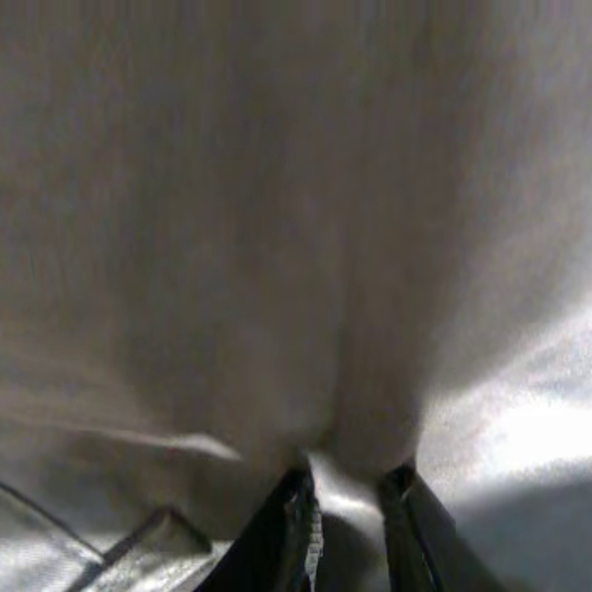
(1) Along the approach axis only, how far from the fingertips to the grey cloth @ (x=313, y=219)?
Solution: 0.7 centimeters
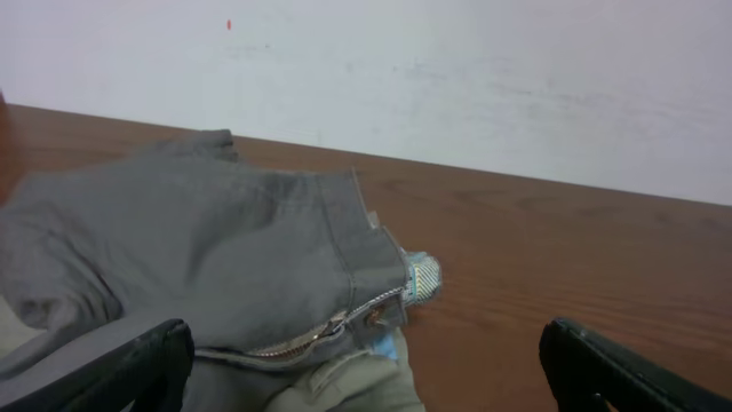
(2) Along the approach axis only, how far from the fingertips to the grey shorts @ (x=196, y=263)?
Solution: 15.8 centimeters
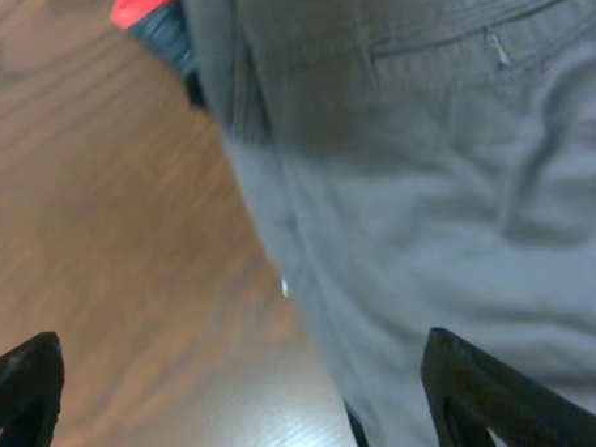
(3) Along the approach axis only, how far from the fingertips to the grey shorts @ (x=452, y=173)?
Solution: 15.1 centimeters
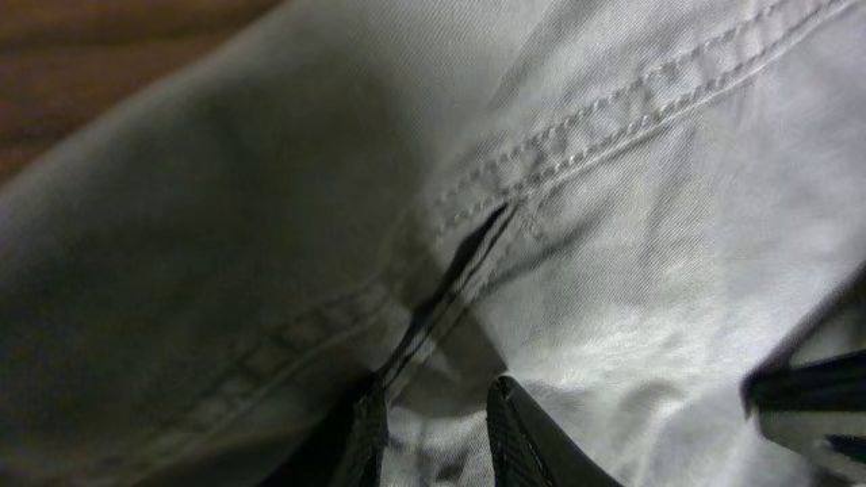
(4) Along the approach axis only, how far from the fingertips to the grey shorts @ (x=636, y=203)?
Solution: 3.3 centimeters
